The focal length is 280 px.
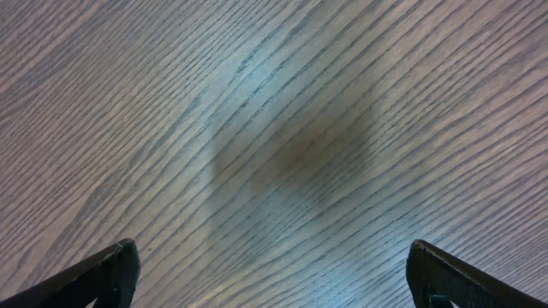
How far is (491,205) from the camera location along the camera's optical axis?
198mm

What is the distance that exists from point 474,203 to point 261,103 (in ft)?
0.557

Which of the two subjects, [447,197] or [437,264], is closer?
[437,264]

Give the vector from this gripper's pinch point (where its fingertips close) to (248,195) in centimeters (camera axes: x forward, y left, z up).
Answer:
(11.3, 1.7, 0.3)

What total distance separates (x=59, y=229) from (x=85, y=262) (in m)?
0.193

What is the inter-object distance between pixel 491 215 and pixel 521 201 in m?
0.022

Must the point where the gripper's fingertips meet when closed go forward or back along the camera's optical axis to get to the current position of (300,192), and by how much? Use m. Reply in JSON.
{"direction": "forward", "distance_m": 0.110}

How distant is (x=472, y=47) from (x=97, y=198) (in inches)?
11.49

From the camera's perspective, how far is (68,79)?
0.663ft

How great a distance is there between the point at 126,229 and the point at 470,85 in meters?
0.274

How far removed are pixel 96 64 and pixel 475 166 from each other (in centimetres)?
28.1

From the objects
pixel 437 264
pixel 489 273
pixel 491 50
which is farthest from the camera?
pixel 489 273

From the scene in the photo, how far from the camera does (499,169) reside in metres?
0.194

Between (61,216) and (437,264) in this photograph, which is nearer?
(437,264)

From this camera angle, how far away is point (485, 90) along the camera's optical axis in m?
0.187

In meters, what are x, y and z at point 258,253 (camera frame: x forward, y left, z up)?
(0.214, 0.010, -0.078)

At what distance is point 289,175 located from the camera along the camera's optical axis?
20.4cm

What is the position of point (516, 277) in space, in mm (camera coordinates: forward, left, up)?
(205, -182, -93)

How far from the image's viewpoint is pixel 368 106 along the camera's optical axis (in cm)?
19.3

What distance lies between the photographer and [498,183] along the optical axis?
0.196 m

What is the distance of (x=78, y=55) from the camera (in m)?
0.199

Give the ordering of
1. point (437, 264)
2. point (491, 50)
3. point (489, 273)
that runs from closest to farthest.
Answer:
point (437, 264) → point (491, 50) → point (489, 273)

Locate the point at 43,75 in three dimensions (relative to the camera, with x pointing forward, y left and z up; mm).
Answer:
(203, 169, 57)

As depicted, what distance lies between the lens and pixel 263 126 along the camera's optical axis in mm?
199

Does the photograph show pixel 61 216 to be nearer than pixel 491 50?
No

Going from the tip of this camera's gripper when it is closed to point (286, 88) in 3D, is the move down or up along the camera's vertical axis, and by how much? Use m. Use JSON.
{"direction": "up", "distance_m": 0.080}

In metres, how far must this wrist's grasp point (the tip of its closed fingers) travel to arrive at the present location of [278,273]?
0.135
